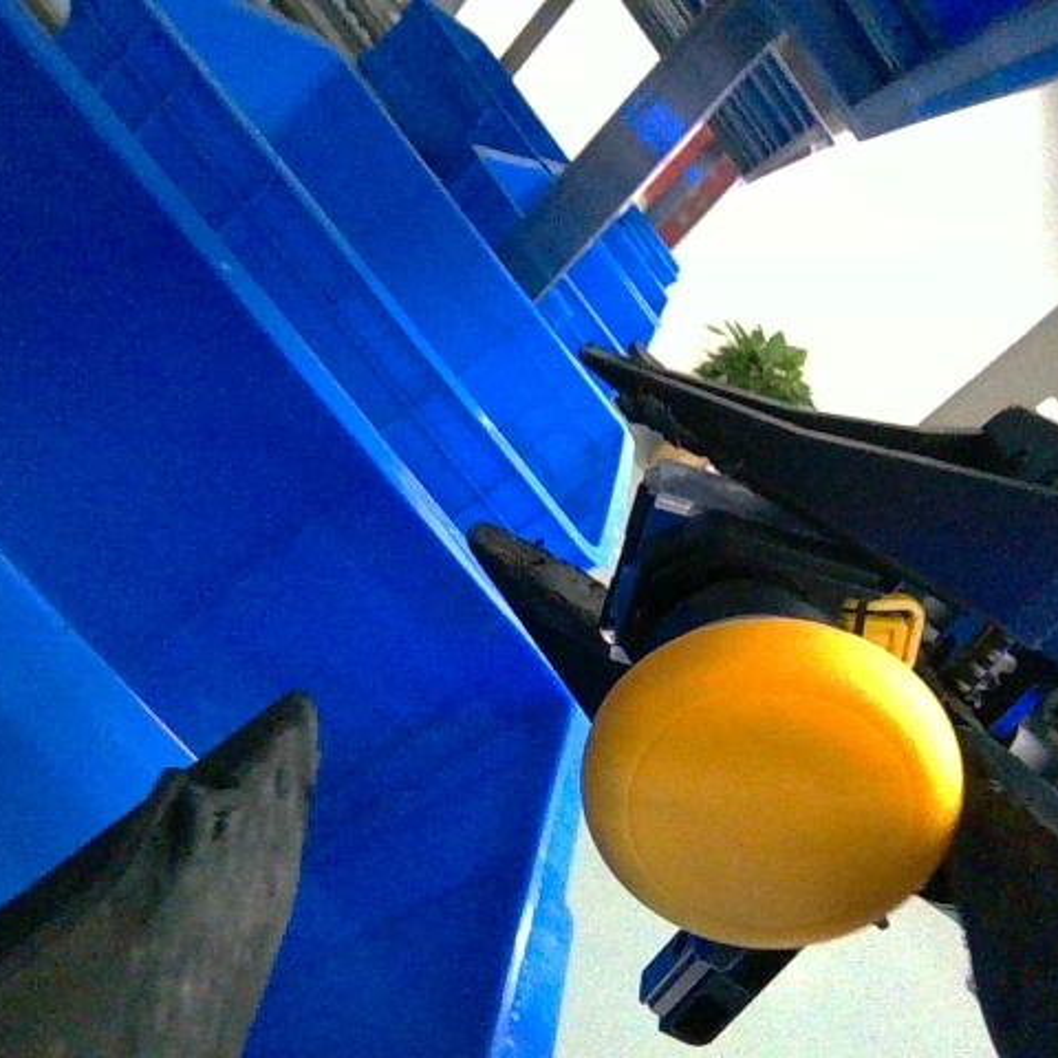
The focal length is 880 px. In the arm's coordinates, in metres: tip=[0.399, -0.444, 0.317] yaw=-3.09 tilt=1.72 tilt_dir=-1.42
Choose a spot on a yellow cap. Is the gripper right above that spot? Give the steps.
Yellow cap: pixel (772, 765)
Going straight down, the gripper lands at: (623, 727)
Error right in the image ≈ 0.016 m
Error up in the image ≈ -0.005 m
Image right, in the arm's axes = (cos(yaw), sin(yaw)) = (cos(-3.09), sin(-3.09)) = (-0.999, -0.052)
Image up, in the arm's axes = (-sin(yaw), cos(yaw)) = (0.052, -0.999)
Move = error right × image right + error up × image up = 0.016 × (-0.999, -0.052) + (-0.005) × (0.052, -0.999) = (-0.016, 0.004) m
New position = tip + move = (0.399, -0.444) + (-0.016, 0.004) = (0.383, -0.440) m
Distance to move = √((-0.016)² + 0.004²) = 0.016 m
Lined up (within 0.02 m)? 0.016 < 0.02, so yes
